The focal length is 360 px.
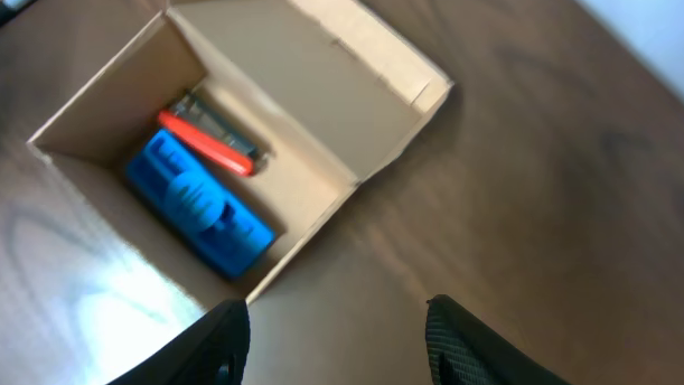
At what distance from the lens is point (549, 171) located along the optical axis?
0.369m

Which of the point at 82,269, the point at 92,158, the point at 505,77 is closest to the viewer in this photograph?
the point at 92,158

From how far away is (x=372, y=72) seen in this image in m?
0.350

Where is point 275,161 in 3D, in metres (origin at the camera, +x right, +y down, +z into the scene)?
(-0.064, -0.030, 0.353)

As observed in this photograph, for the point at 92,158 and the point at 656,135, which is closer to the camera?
the point at 92,158

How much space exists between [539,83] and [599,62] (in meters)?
0.072

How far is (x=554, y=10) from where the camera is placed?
38.9 centimetres

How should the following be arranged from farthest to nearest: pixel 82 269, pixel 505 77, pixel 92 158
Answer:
pixel 505 77 > pixel 82 269 > pixel 92 158

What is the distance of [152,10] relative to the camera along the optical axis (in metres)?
0.363

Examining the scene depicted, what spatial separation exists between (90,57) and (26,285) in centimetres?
22.8

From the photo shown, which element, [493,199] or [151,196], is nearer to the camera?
[151,196]

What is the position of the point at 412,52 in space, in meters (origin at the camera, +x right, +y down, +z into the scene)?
(0.064, -0.127, 0.328)

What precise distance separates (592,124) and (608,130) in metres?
0.017

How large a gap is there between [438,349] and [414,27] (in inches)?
14.29

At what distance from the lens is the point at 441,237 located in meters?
0.356

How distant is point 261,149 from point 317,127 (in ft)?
0.339

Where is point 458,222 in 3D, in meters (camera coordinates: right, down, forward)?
(0.114, 0.029, 0.358)

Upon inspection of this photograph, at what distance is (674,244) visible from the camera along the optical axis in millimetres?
369

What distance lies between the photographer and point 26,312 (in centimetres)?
32.8

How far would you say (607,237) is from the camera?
14.40 inches

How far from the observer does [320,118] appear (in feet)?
0.904

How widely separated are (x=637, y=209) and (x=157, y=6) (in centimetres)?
53.2
